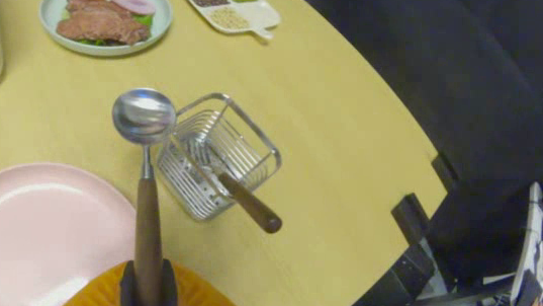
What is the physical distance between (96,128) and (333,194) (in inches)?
12.68

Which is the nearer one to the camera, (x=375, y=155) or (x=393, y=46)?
(x=375, y=155)

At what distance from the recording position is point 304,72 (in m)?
0.555

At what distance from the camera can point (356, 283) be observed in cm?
40.5

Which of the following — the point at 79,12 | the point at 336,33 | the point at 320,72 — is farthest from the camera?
the point at 336,33

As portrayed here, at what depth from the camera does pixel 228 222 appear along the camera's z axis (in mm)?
362

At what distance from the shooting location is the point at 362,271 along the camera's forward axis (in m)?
0.418

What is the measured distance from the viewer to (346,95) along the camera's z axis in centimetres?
57.5

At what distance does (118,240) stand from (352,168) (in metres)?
0.345

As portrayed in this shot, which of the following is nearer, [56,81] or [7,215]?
[7,215]

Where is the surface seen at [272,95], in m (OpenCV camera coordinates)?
(0.004, -0.096, 0.491)

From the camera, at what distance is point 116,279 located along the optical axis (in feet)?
0.380

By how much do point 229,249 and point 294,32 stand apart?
18.64 inches

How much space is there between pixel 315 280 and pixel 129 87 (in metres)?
0.363

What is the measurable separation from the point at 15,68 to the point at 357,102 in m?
0.545

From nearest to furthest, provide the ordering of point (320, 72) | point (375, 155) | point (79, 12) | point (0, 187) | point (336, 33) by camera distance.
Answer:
point (0, 187)
point (79, 12)
point (375, 155)
point (320, 72)
point (336, 33)

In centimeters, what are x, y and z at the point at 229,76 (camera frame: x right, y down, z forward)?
(-5.8, -12.8, 47.3)

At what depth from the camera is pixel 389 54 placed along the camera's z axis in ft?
3.001

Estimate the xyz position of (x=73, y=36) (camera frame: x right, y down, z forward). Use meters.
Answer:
(-0.249, -0.178, 0.353)

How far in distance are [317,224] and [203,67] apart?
0.293m

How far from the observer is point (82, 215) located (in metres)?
0.280

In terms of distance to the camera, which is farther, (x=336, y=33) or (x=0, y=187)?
(x=336, y=33)

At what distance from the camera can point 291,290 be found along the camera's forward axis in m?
0.359
